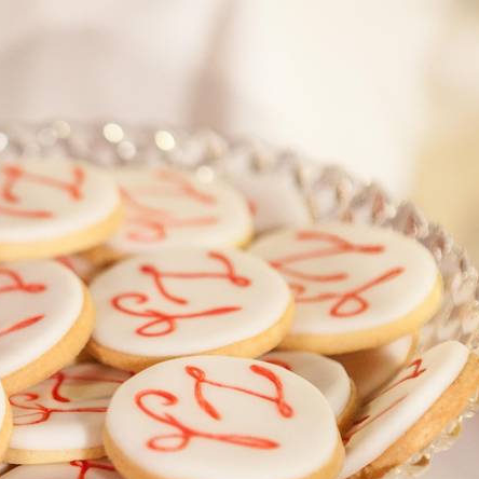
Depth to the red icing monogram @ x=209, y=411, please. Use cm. 40.7 centimeters
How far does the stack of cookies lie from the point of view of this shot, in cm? 43.8 centimeters
